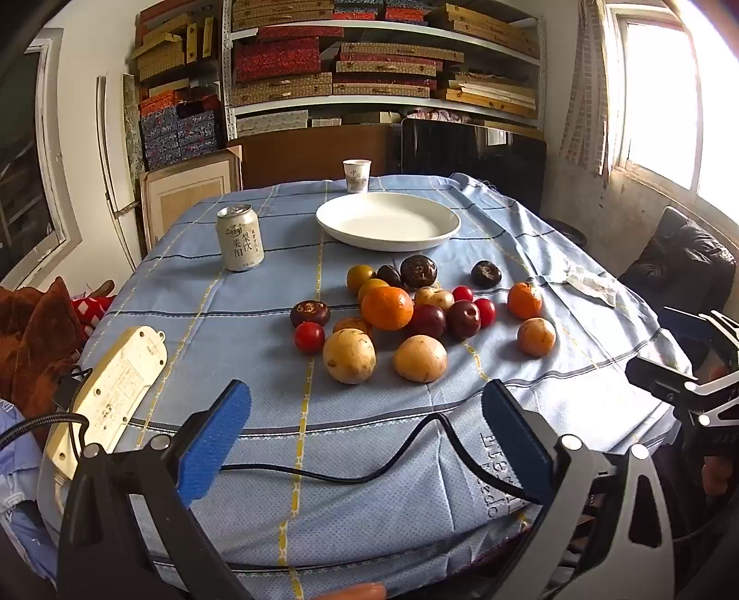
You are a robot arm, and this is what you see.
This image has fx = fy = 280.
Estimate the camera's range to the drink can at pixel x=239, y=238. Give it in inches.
14.3 inches, roughly.

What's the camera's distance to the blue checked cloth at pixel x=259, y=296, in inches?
I'd estimate 13.8 inches.

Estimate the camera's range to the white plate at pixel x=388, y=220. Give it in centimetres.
53.3 centimetres or so.

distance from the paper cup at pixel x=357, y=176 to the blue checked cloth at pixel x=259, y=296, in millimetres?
About 461 millimetres apart.

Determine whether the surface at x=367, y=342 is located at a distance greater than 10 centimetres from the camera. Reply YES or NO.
YES.

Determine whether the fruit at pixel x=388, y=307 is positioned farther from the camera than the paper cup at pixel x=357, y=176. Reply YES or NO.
NO.

